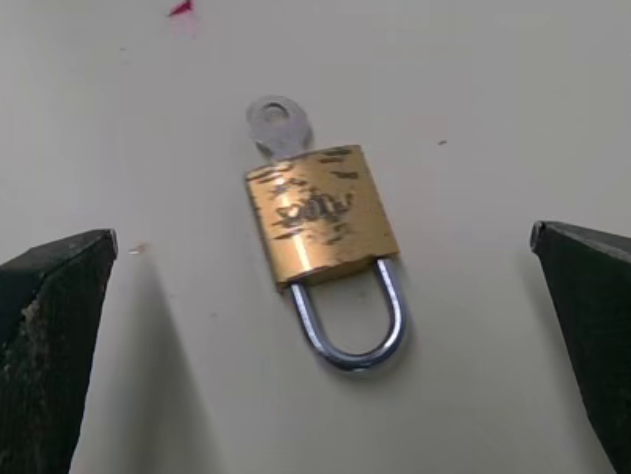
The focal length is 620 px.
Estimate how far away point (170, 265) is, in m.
0.12
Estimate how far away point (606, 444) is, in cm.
8.2
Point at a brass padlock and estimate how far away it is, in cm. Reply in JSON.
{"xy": [318, 207], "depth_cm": 10.8}
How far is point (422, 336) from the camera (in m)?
0.11
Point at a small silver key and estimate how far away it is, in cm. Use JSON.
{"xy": [279, 123], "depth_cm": 12.6}
